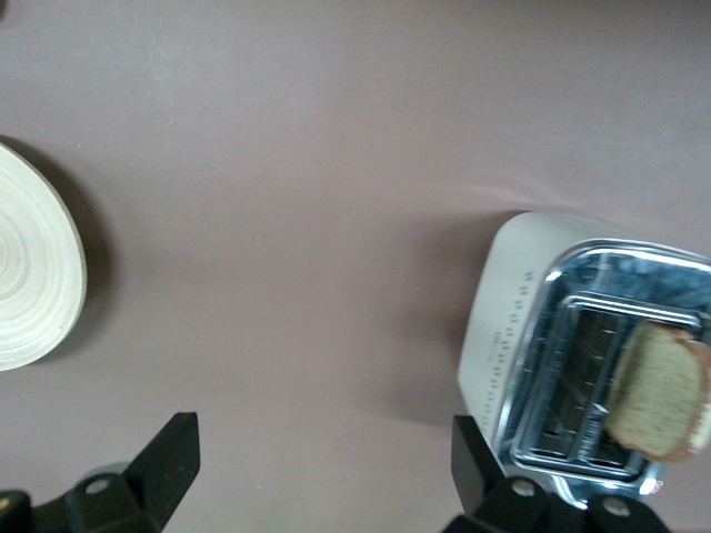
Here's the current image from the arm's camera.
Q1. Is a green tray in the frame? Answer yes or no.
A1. No

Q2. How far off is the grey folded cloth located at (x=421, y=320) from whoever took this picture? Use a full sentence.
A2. I don't see the grey folded cloth anywhere in the frame.

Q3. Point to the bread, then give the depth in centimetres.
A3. (x=660, y=392), 33.4 centimetres

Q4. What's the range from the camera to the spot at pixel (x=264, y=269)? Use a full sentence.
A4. In camera coordinates, the spot at pixel (x=264, y=269) has a depth of 52.8 centimetres.

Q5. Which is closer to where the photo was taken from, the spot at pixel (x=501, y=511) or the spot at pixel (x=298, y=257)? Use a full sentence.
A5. Comparing how far the spot at pixel (x=501, y=511) and the spot at pixel (x=298, y=257) are from the camera, the nearer is the spot at pixel (x=501, y=511).

